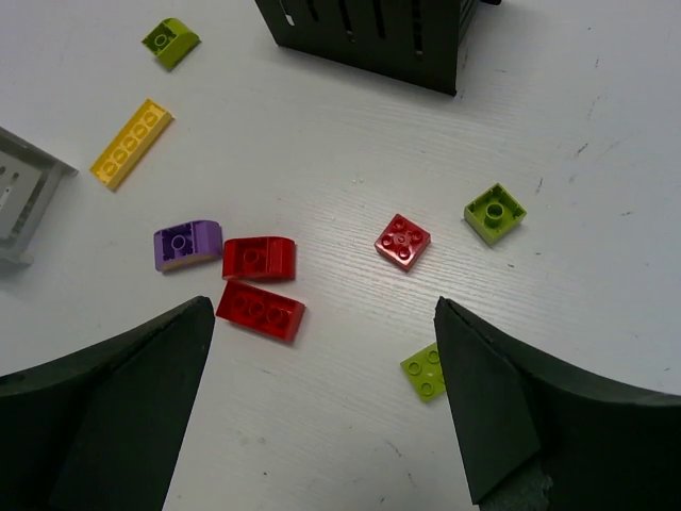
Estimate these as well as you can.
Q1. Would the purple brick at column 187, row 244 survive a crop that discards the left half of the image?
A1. no

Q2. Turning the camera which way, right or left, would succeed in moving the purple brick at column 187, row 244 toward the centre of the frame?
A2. left

